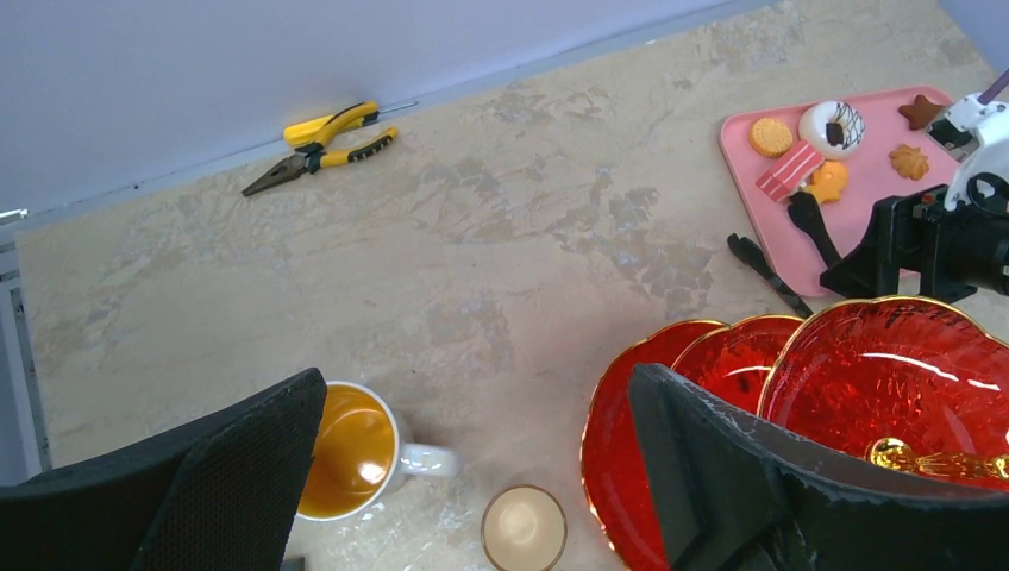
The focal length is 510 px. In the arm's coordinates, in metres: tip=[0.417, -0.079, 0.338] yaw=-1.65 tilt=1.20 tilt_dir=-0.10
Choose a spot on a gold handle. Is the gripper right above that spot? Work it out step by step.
Gold handle: pixel (888, 446)
Where the gripper would land: (474, 451)
Offset right in the picture: about 0.198 m
Offset up in the picture: about -0.011 m
Picture right, in the arm's axes = (cos(yaw), sin(yaw)) = (cos(-1.65), sin(-1.65)) = (-0.079, -0.997)
Picture up, in the arm's axes = (-sin(yaw), cos(yaw)) = (0.997, -0.079)
Move = offset right * picture right + offset up * picture up = 0.198 * (-0.079, -0.997) + (-0.011) * (0.997, -0.079) = (-0.027, -0.197) m
Target = tip + move = (0.417, -0.079) + (-0.027, -0.197) = (0.390, -0.276) m
Length of the move = sqrt((-0.027)^2 + (-0.197)^2) = 0.199 m
Lined up (within 0.02 m)? 0.199 >= 0.02, so no
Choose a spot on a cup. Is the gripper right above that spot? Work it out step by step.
Cup: pixel (365, 452)
Where the gripper would land: (474, 451)
Offset right in the picture: about -0.091 m
Offset up in the picture: about -0.003 m
Picture right, in the arm's axes = (cos(yaw), sin(yaw)) = (cos(-1.65), sin(-1.65)) = (-0.079, -0.997)
Picture up, in the arm's axes = (-sin(yaw), cos(yaw)) = (0.997, -0.079)
Move = offset right * picture right + offset up * picture up = -0.091 * (-0.079, -0.997) + (-0.003) * (0.997, -0.079) = (0.004, 0.091) m
Target = tip + move = (0.417, -0.079) + (0.004, 0.091) = (0.421, 0.012) m
Length of the move = sqrt(0.004^2 + 0.091^2) = 0.091 m
Lined up (within 0.02 m)? 0.091 >= 0.02, so no
